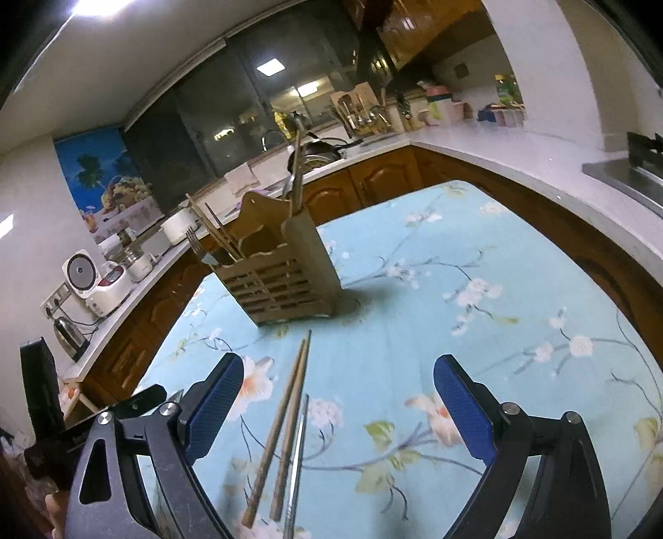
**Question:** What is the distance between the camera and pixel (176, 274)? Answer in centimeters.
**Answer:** I'd estimate 125.7 cm.

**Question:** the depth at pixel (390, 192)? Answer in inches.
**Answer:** It's about 49.7 in away.

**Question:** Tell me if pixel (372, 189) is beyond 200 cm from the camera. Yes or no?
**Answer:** No

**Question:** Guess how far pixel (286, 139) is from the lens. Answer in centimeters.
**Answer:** Looks like 155.7 cm.

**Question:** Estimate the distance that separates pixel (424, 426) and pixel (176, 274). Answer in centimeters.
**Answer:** That's roughly 147.7 cm.

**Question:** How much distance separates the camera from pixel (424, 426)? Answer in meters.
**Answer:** Its depth is about 0.171 m.

